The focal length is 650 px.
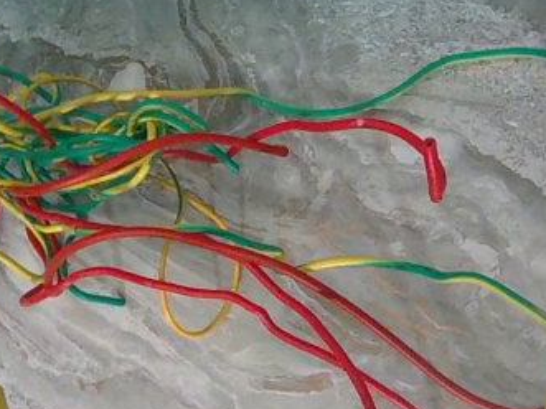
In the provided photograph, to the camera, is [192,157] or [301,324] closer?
[301,324]

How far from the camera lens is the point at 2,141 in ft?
0.76

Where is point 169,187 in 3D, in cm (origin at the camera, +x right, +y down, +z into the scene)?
(-4.1, -0.7, 25.4)

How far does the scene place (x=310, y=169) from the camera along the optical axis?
24.1 cm

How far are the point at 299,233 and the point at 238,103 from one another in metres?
0.06

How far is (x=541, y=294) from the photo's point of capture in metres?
0.20

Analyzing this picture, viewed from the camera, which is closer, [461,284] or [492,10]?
[461,284]

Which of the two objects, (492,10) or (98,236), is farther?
(492,10)

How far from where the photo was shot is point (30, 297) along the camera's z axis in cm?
23.4

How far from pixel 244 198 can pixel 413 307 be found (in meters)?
0.07

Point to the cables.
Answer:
(73,167)

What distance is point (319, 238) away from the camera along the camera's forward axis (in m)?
0.23

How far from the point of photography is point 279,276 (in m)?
0.23

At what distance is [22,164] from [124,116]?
4.3cm

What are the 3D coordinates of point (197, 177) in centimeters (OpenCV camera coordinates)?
(-3.0, -1.1, 25.6)

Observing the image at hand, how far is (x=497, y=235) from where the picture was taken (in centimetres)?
21.1

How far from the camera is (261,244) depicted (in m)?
0.22

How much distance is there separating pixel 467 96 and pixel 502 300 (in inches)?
2.86
